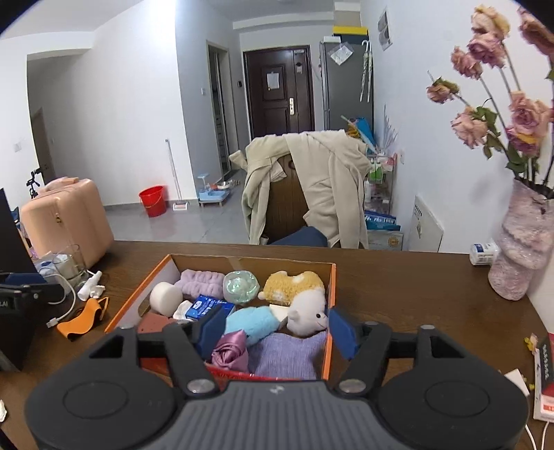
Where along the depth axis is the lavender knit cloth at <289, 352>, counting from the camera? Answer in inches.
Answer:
12.4 inches
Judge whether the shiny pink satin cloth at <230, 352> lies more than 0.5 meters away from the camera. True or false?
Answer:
False
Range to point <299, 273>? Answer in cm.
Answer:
45.2 centimeters
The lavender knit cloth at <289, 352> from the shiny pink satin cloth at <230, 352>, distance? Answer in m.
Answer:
0.076 meters
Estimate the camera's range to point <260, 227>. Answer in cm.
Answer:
111.6 centimeters
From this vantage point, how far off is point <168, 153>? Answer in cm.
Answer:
258.8 centimeters
